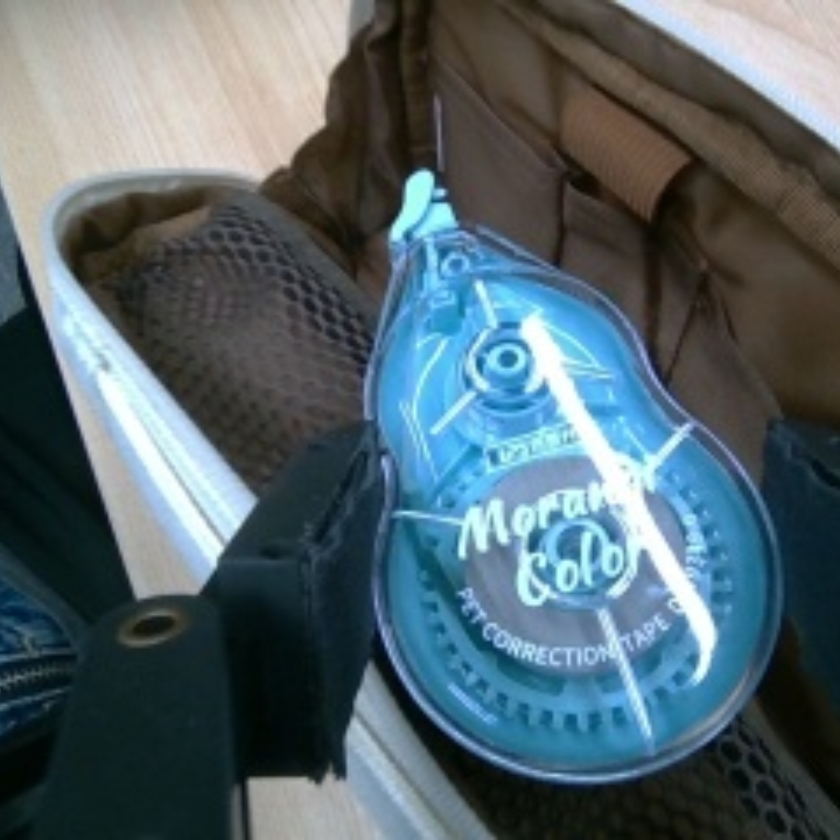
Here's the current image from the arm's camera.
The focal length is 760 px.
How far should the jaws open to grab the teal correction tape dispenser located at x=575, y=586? roughly 3.9cm
